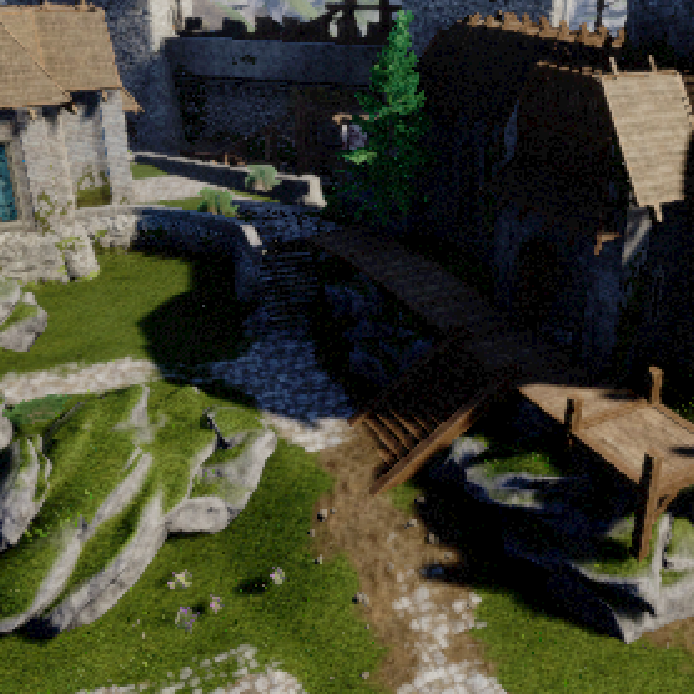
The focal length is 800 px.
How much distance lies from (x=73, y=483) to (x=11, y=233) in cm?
1611

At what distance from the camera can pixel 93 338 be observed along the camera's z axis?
106 ft

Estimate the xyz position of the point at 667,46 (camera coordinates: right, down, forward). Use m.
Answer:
(9.81, -9.26, 22.69)

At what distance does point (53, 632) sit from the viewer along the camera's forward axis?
21.7 m

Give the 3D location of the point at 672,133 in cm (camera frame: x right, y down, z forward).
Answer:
(951, -627, 2184)

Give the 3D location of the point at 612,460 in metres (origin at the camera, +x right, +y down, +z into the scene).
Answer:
(7.06, 2.92, 20.73)

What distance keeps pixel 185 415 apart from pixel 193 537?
14.1 ft

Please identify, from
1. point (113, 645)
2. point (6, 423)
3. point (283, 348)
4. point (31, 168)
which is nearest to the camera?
point (113, 645)

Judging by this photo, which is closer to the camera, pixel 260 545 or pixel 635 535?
pixel 635 535

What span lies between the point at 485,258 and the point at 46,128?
1913cm

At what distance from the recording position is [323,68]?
5496cm

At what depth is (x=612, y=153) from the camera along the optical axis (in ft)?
70.1

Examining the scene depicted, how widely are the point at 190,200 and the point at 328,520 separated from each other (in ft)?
74.7

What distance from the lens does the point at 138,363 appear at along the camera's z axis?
99.4ft

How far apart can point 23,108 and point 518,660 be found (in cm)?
2788

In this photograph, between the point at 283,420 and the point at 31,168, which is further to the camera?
the point at 31,168

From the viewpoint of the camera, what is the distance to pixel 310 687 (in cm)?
2016

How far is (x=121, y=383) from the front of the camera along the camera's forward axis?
1140 inches

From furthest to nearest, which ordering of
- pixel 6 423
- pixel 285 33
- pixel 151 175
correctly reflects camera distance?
pixel 285 33, pixel 151 175, pixel 6 423

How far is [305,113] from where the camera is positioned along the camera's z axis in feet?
176

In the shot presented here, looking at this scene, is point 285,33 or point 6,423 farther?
point 285,33

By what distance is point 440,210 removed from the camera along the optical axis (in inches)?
1438

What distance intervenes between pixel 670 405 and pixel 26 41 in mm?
30596
